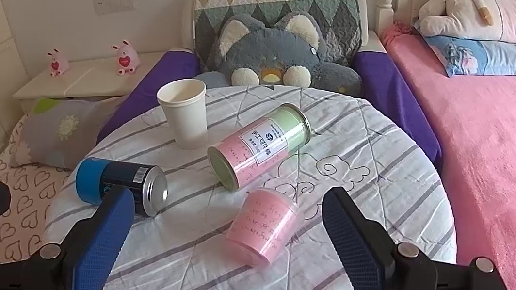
Is the white paper cup at (183, 113)'s center x pixel coordinate less than the pink cup at (262, 233)'s?
=> yes
Sorting the pink cup at (262, 233) and the white paper cup at (183, 113) by pixel x in ascending order, which comes first, the pink cup at (262, 233) or the white paper cup at (183, 113)?
=> the white paper cup
